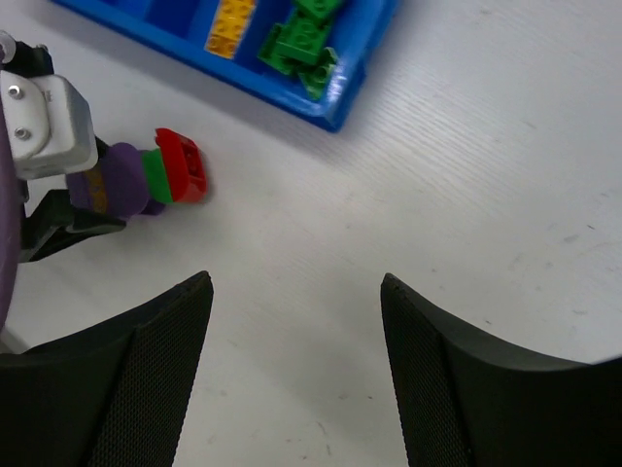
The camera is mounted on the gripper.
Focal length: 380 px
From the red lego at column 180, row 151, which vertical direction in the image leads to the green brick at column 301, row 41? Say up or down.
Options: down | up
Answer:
up
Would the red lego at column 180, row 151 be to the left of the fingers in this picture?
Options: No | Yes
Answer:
Yes
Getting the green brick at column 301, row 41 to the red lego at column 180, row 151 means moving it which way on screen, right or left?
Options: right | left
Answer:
left
